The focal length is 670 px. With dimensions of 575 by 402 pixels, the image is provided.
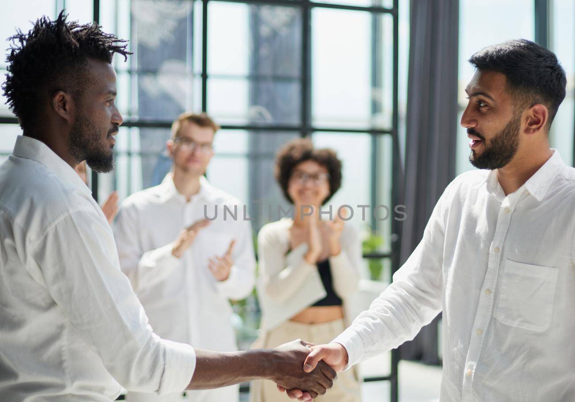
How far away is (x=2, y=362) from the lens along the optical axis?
1.39 meters

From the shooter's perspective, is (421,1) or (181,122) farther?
(421,1)

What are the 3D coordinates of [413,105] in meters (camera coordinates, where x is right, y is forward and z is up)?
(1.10, 5.82, 0.83)

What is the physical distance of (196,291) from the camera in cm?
287

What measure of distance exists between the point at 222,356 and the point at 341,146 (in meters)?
1.81

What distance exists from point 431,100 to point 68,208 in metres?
4.84

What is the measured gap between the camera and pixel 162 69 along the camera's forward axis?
307 cm

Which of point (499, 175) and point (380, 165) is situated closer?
point (499, 175)

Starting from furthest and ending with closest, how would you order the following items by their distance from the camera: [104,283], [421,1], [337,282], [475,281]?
[421,1] → [337,282] → [475,281] → [104,283]

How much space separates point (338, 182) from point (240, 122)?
21.4 inches

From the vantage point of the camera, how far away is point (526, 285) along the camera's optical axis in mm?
1543

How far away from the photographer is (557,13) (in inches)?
216

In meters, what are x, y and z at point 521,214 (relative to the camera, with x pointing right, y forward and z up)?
(0.57, 1.61, -0.03)

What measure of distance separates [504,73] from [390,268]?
1.75m

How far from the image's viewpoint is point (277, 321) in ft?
9.36

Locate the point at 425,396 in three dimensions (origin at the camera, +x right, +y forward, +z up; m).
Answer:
(1.04, 4.99, -1.48)

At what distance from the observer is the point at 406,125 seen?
5908mm

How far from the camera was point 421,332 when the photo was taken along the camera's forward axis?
19.7 feet

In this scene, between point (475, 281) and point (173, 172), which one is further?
point (173, 172)

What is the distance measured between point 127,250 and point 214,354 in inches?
54.5

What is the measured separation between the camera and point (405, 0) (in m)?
5.78

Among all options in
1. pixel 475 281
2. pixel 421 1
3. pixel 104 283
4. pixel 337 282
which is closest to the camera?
pixel 104 283

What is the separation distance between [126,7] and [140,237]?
1.01 meters
